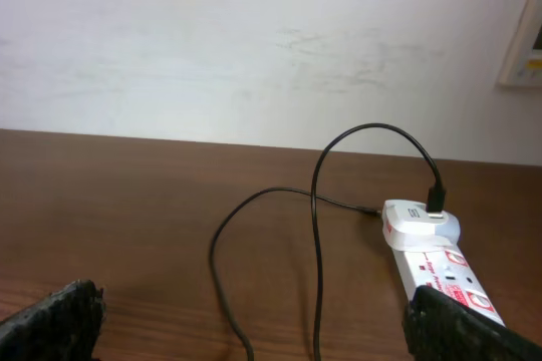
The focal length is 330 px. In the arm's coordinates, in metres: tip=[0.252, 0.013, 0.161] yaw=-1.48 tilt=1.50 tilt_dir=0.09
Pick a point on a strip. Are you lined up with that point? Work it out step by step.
Strip: pixel (441, 281)
Where the gripper would land if it went straight down: below the image
Gap right in the image: about 0.172 m
Gap up in the image: about 0.155 m
Image right, in the arm's axes = (cos(yaw), sin(yaw)) = (cos(-1.48), sin(-1.48)) = (0.091, -0.996)
Image up, in the arm's axes = (-sin(yaw), cos(yaw)) = (0.996, 0.091)
Move = gap right * image right + gap up * image up = 0.172 * (0.091, -0.996) + 0.155 * (0.996, 0.091) = (0.170, -0.157) m
Goal = tip + move = (0.252, 0.013) + (0.170, -0.157) = (0.422, -0.144) m
Length of the move = sqrt(0.170^2 + (-0.157)^2) = 0.231 m
Lined up (within 0.02 m)? 0.231 >= 0.02, so no
